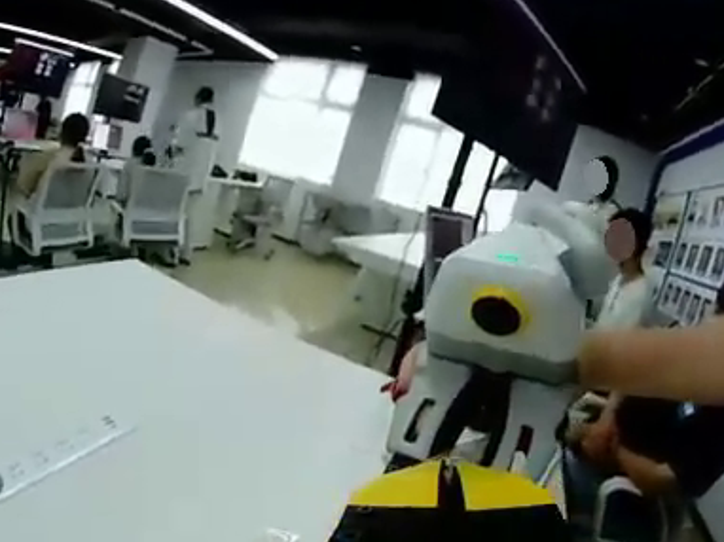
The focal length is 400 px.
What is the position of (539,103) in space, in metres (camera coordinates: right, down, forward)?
(0.420, -0.423, 0.863)

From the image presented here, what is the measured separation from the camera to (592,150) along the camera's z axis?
3.904 m

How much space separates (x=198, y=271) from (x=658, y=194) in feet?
15.270

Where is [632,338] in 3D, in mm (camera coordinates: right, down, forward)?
(180, 46, 224)

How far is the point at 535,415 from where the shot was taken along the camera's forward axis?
175mm

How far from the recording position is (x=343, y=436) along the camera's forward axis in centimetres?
56.8

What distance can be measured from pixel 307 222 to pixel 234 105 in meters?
2.363

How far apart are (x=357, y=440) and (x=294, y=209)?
4809mm

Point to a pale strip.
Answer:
(50, 457)

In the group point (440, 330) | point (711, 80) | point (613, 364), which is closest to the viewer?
point (440, 330)

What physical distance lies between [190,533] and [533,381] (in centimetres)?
37.2

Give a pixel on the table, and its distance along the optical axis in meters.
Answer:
(122, 389), 0.513 meters

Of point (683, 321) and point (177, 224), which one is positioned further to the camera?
point (177, 224)

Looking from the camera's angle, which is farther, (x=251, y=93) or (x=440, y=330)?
(x=251, y=93)

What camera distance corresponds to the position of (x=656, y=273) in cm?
286.5

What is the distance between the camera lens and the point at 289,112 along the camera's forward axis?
532.3cm

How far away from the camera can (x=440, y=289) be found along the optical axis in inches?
7.04

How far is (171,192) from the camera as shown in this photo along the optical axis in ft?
9.066

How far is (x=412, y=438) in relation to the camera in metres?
0.183
